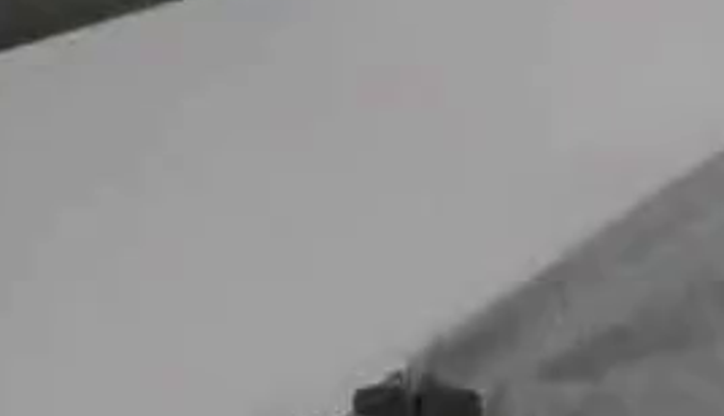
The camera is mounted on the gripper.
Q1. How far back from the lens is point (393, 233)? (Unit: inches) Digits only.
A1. 12.3

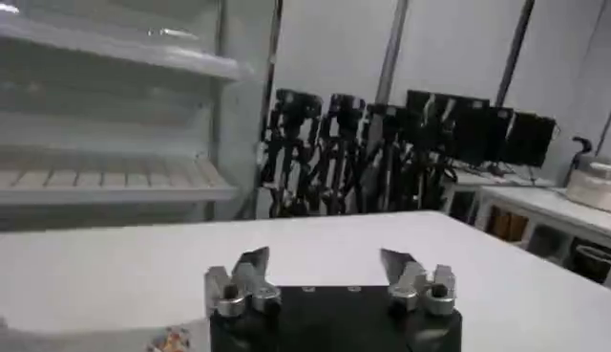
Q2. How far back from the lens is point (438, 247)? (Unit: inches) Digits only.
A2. 25.3

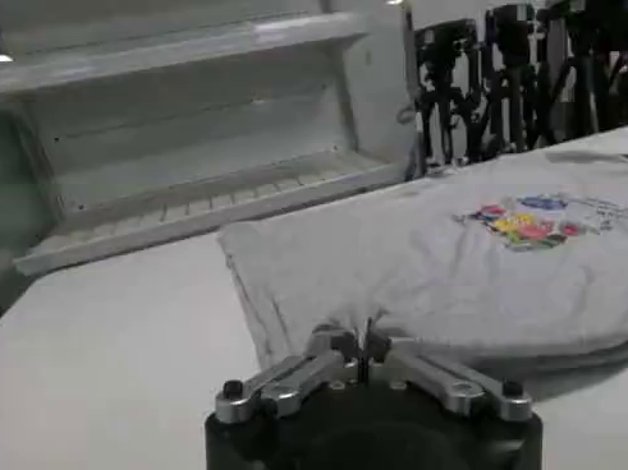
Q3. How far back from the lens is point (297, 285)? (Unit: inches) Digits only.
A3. 16.6

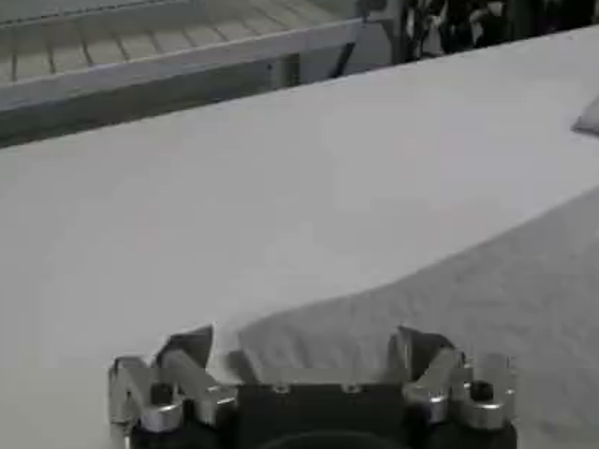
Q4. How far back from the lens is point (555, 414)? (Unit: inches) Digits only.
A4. 7.8

